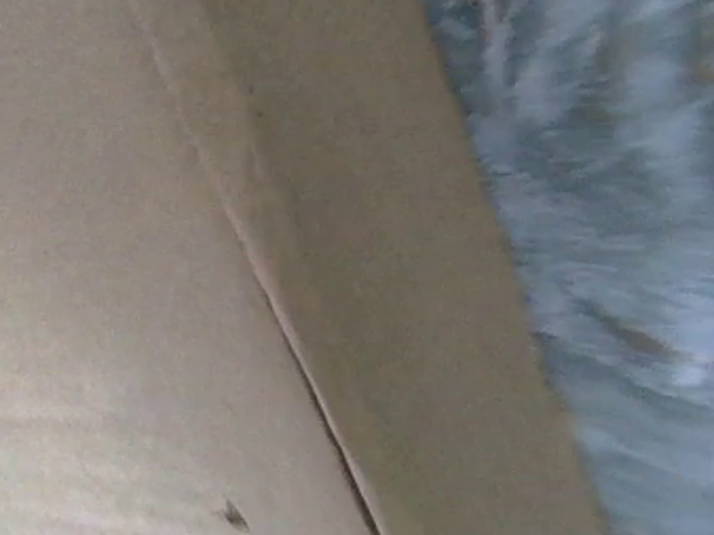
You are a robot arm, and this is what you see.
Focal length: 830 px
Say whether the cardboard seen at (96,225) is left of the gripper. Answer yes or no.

Yes

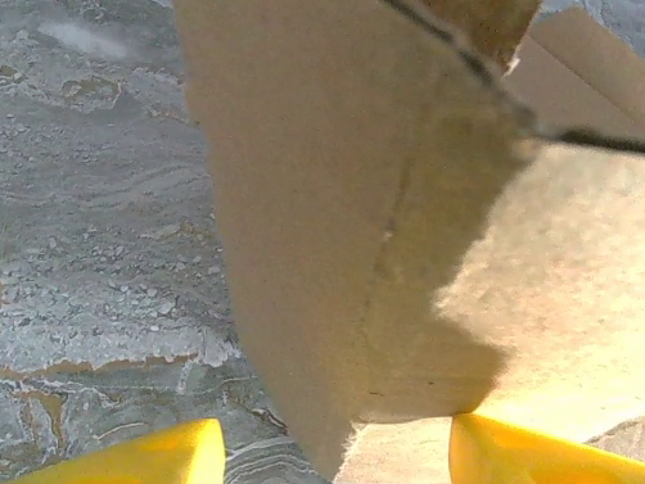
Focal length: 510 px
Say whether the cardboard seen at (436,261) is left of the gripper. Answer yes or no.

No

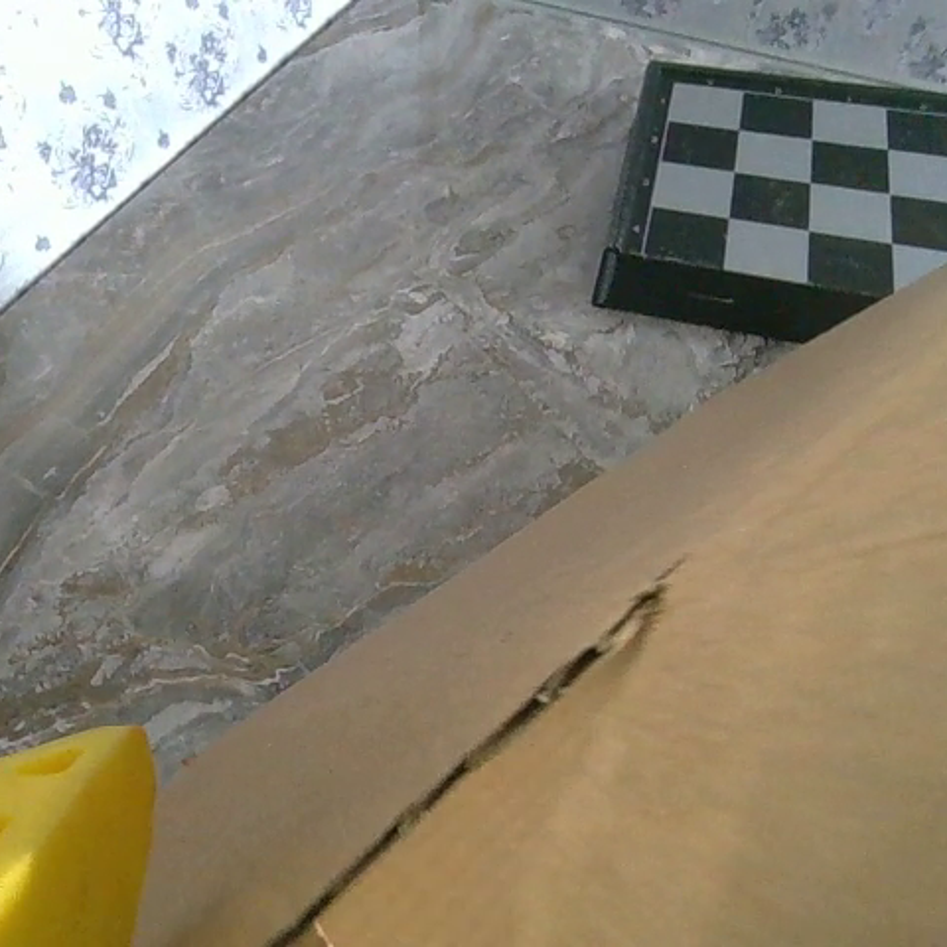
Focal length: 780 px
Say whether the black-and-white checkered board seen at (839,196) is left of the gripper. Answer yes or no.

No

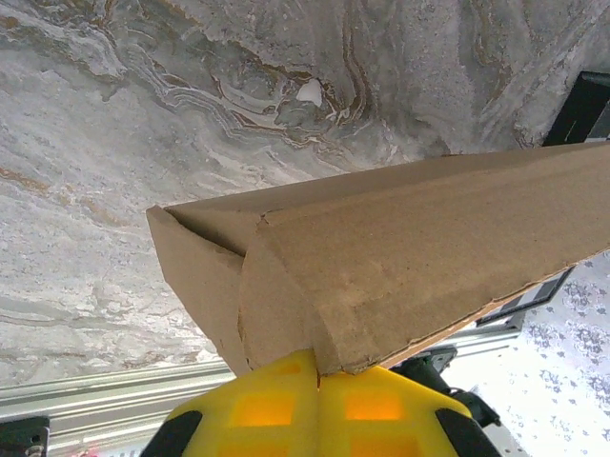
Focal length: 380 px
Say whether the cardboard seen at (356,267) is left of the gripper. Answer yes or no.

No

